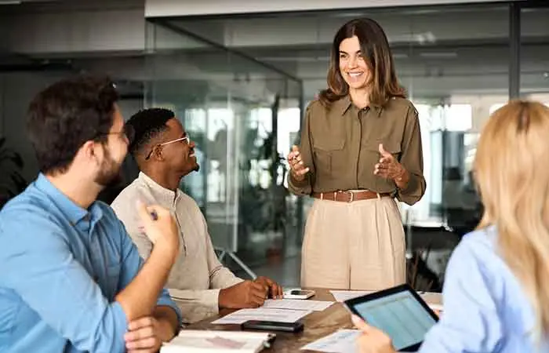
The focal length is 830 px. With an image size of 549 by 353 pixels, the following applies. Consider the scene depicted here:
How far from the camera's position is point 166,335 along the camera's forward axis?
2.03m

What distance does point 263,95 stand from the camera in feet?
25.2

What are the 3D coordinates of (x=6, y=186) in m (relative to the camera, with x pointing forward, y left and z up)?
(9.16, 2.95, -0.11)

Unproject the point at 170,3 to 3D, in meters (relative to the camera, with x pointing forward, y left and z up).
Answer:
(6.77, 0.85, 1.41)

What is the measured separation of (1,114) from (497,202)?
8858 mm

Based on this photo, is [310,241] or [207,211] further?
[207,211]

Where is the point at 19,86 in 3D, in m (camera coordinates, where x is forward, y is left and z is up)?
(9.51, 2.92, 1.03)

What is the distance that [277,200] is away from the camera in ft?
25.2

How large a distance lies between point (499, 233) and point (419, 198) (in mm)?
1782

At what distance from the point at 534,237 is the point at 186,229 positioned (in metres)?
1.66

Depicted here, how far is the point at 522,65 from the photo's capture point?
20.9 ft

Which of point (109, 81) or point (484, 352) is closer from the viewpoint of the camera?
point (484, 352)

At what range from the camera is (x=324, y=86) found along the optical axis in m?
7.46

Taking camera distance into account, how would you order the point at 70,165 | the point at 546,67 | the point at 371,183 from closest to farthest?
the point at 70,165 → the point at 371,183 → the point at 546,67

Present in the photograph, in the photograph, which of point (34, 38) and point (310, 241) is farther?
point (34, 38)

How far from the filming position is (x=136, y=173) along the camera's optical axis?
7.54 meters

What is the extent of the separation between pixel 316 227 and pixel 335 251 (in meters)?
0.12

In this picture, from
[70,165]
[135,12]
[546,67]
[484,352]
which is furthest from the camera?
[135,12]

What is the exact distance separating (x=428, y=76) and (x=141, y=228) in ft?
15.6

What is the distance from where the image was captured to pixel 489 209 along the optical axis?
63.9 inches

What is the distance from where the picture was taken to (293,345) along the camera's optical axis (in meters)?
2.02

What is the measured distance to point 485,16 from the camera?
6.43 metres

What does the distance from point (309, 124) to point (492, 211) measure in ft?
6.25
